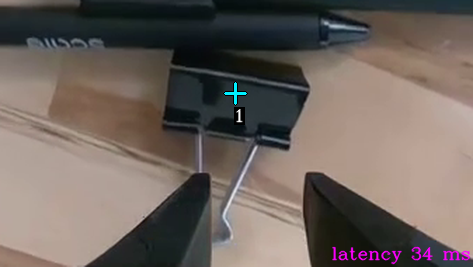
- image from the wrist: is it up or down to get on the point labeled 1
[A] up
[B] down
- [A] up
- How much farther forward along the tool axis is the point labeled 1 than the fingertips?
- 0.007 m
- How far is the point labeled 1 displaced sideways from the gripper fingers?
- 0.007 m to the left
